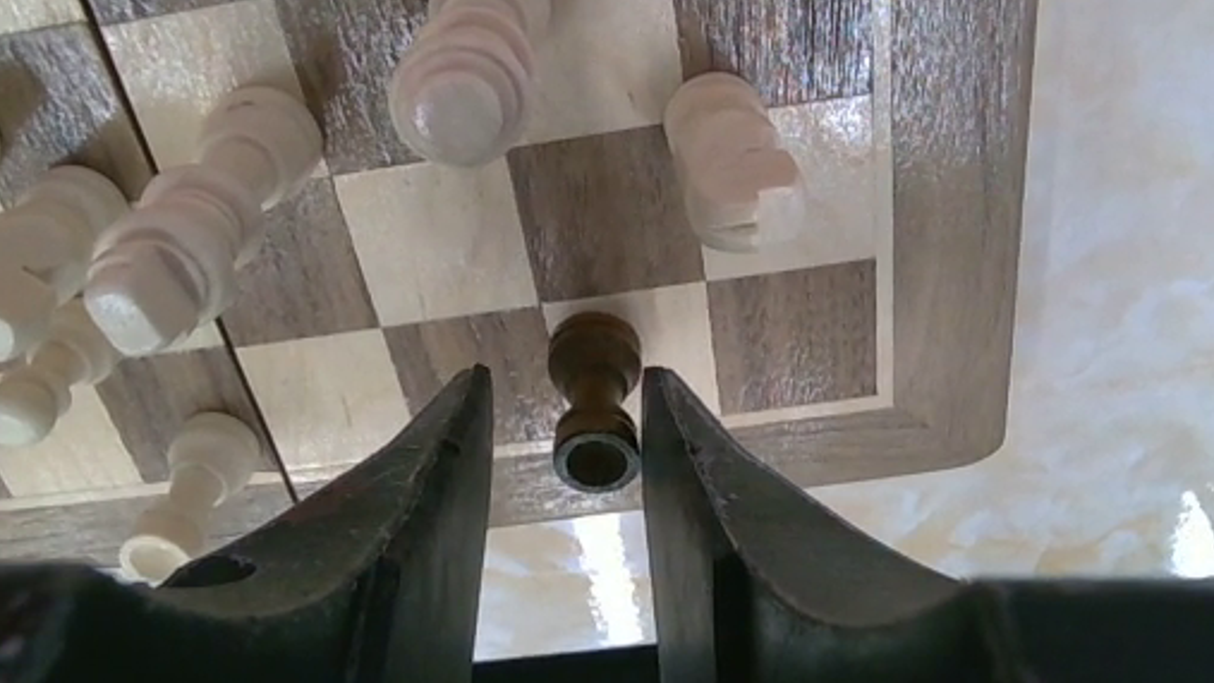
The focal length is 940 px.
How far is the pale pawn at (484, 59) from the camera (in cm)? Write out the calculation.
Real size: about 1.3 cm
Edge pixels: (414, 44), (533, 70)
Apparent size = sqrt((533 - 414)^2 + (70 - 44)^2) = 122 px
Distance from the camera = focal length * real size / apparent size = 940 * 1.3 / 122 = 10.0 cm
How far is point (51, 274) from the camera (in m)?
0.14
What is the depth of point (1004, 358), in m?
0.18
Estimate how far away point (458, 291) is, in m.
0.17
